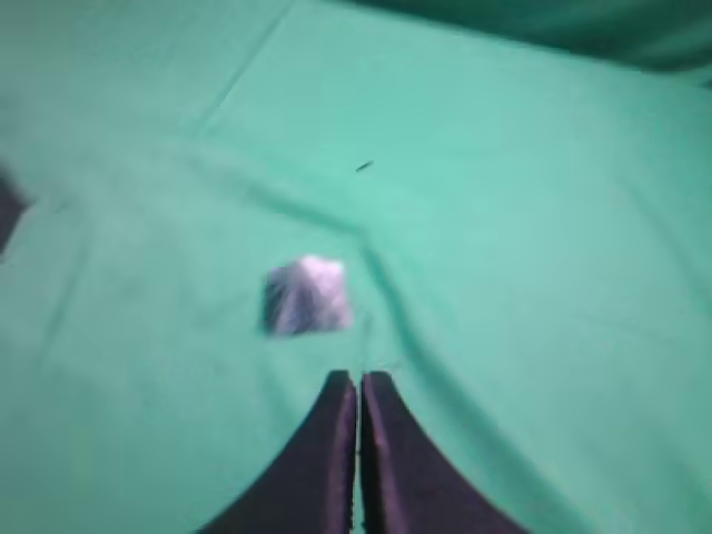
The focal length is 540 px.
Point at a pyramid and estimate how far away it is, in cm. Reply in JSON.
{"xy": [306, 296], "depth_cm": 40.4}
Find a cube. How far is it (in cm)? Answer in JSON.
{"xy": [9, 213], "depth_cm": 45.6}
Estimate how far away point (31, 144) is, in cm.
52.5
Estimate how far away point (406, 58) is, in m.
0.643
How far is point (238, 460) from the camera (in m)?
0.352
